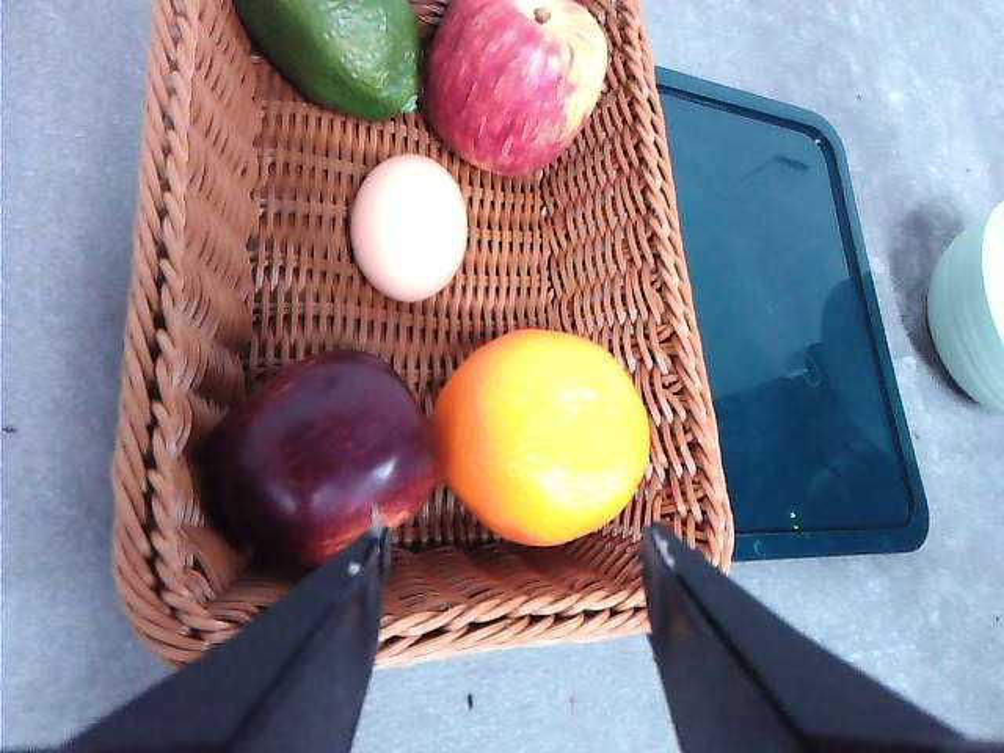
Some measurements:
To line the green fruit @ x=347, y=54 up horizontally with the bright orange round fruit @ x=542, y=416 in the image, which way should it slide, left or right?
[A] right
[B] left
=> [A] right
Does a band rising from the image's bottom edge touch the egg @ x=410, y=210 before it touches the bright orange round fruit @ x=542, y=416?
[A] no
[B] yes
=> [A] no
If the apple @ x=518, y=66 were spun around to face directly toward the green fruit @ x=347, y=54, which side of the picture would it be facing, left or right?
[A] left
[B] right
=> [A] left
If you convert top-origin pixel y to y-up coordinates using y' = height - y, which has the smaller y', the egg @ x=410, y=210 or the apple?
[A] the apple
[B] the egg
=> [B] the egg
